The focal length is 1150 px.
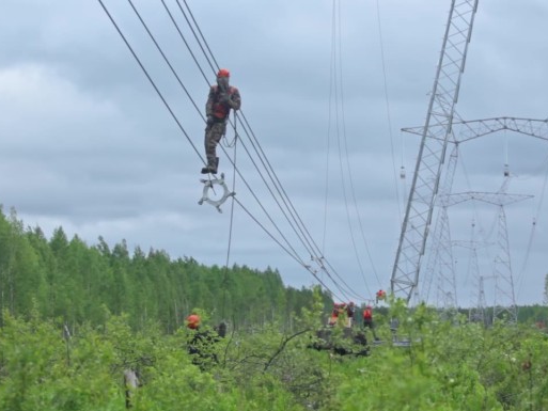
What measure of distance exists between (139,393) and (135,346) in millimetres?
7021

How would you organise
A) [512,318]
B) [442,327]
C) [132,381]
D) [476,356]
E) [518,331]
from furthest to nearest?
1. [512,318]
2. [518,331]
3. [476,356]
4. [132,381]
5. [442,327]

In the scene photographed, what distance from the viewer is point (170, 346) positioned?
23.9 m

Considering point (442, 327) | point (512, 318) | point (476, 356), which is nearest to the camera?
point (442, 327)

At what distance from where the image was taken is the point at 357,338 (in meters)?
26.3

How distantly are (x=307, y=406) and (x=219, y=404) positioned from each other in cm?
348

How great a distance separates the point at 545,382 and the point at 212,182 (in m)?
6.78

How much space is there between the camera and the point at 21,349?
43.0ft

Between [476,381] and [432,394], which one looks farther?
[476,381]

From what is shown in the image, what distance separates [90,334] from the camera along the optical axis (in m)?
16.9

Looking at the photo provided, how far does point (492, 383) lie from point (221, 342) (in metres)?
5.48

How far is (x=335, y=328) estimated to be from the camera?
17.8 metres

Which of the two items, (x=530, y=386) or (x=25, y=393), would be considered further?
(x=530, y=386)

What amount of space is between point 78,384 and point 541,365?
9.81m

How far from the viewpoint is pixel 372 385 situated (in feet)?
43.9

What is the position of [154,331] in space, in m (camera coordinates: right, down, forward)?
(-2.73, 2.88, 26.43)

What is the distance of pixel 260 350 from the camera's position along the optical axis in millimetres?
24655

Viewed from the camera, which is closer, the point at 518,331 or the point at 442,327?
the point at 442,327

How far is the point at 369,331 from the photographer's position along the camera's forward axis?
1488 centimetres

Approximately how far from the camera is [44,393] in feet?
45.3

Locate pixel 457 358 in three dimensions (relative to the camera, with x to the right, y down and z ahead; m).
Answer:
(2.68, 2.23, 16.78)

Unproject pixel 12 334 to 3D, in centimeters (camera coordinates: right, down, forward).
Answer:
(-375, 185, 1661)

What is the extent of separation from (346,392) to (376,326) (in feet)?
9.16
